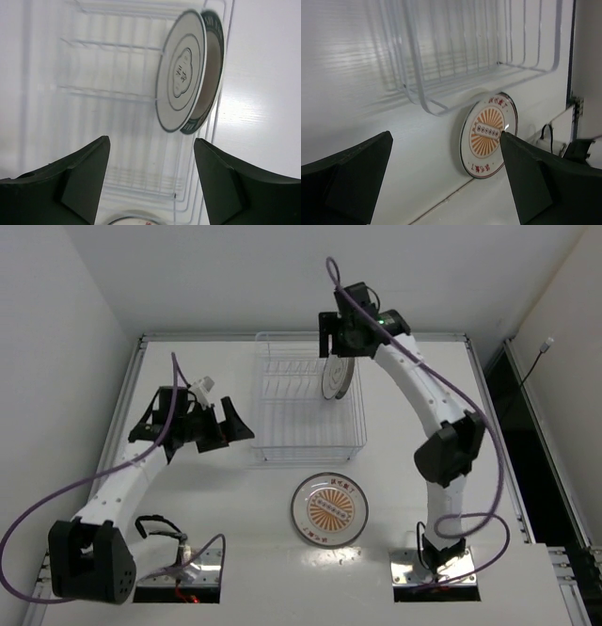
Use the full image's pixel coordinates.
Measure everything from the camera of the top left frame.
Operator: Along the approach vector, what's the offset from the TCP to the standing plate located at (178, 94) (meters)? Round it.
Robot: 0.11
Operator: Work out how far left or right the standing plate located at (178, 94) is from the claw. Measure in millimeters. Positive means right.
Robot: 38
